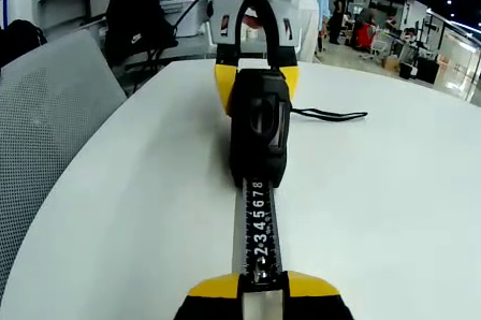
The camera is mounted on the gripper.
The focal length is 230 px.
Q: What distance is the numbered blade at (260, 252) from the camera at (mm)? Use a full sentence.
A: In this image, the depth of the numbered blade at (260, 252) is roughly 129 mm.
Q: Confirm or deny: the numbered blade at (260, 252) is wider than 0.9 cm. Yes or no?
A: Yes
